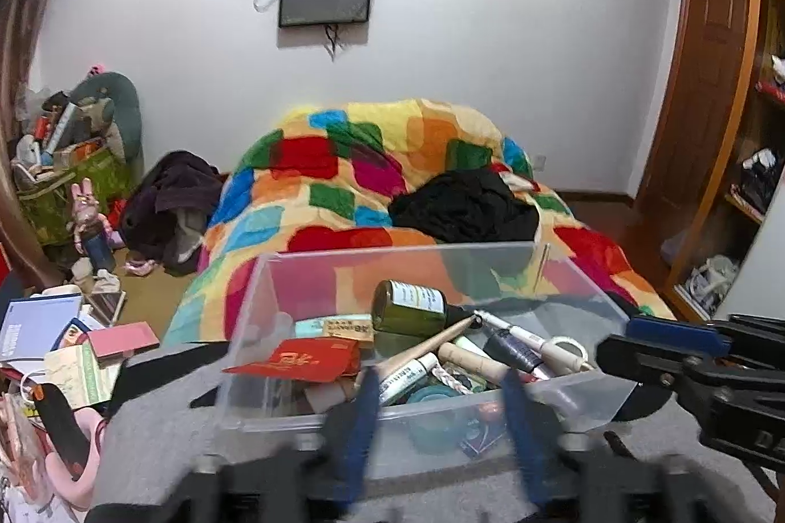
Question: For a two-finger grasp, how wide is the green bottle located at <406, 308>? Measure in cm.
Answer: Close to 3.9 cm.

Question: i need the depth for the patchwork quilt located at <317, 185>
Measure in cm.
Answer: Roughly 67.7 cm.

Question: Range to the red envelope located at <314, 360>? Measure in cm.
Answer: That's 19.7 cm.

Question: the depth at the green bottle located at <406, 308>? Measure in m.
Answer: Estimated at 0.261 m.

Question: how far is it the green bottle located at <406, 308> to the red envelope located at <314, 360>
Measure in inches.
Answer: About 3.4 in.

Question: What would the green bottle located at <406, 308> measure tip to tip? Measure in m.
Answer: That's around 0.077 m.

